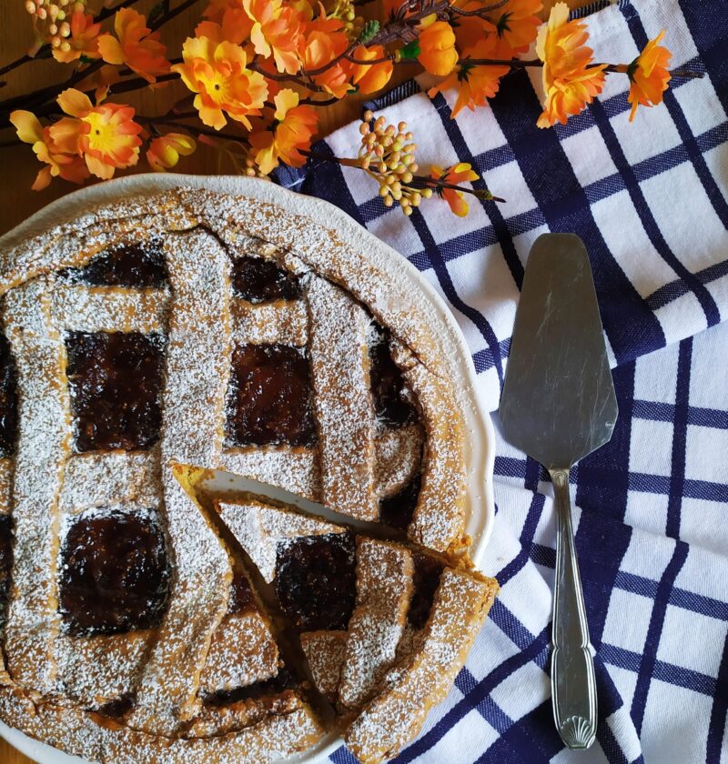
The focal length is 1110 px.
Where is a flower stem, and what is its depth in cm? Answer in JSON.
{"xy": [414, 182], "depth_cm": 52.8}
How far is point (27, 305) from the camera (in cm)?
49.4
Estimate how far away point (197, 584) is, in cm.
49.6
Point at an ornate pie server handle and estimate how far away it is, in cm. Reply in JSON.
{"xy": [571, 636], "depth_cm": 53.4}
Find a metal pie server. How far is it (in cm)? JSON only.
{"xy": [561, 437], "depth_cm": 53.5}
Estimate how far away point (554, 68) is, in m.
0.50
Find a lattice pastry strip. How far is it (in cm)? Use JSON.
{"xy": [203, 449], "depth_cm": 49.4}
